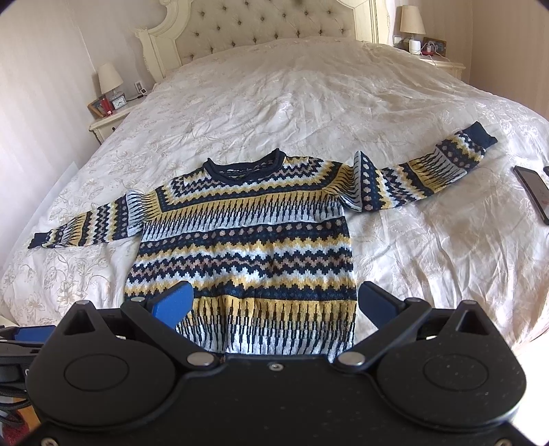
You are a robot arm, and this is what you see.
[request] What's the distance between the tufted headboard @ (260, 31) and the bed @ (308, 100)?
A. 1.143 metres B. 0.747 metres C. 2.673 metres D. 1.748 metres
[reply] A
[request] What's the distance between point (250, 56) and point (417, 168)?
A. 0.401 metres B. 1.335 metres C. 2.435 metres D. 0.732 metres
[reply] B
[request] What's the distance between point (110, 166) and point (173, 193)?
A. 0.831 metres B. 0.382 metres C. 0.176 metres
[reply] B
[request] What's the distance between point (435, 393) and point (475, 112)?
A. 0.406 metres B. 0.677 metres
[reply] B
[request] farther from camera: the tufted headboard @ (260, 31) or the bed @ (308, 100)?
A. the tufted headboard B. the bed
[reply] A
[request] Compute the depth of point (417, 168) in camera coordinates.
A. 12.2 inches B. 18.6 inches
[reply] B
